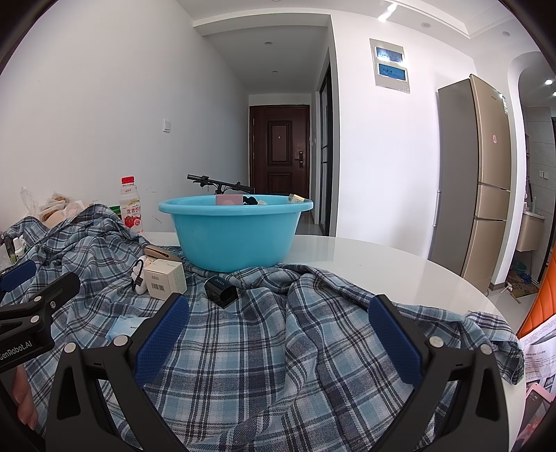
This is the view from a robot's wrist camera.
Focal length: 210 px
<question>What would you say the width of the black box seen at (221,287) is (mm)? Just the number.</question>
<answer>51</answer>
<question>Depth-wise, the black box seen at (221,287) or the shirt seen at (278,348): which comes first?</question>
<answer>shirt</answer>
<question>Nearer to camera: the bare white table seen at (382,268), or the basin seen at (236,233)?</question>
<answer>basin</answer>
